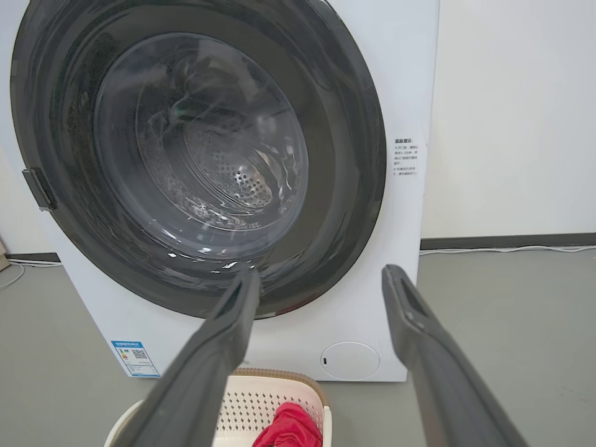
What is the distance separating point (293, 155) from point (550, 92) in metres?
0.711

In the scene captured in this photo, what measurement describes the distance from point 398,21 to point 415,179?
18.0 centimetres

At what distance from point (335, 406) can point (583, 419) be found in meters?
0.423

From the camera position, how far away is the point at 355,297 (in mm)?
470

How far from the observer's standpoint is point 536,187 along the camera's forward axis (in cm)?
78.8

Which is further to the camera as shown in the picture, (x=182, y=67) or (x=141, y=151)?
(x=141, y=151)

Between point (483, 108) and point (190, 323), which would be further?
point (483, 108)

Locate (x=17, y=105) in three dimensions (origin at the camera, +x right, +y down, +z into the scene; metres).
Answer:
(-0.350, -0.147, 0.378)

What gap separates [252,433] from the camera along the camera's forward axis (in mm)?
524

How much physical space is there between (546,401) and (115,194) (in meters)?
0.798

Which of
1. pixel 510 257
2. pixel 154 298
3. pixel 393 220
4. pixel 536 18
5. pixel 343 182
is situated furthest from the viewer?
pixel 510 257

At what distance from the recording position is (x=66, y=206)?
436 mm

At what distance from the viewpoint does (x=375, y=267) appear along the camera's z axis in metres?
0.441

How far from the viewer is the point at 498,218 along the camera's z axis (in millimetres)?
848

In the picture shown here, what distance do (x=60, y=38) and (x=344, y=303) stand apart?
495mm

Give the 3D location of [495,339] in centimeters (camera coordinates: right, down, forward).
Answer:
(43.2, 25.5, 62.6)

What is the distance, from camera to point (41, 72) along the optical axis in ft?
1.158

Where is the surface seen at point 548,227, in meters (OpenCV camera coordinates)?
(0.745, 0.012, 0.839)

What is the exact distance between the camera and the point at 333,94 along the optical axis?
0.312m

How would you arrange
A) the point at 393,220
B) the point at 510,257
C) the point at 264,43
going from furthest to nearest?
the point at 510,257, the point at 393,220, the point at 264,43

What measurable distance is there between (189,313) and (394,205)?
357mm

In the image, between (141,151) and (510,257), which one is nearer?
(141,151)

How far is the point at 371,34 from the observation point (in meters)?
0.316
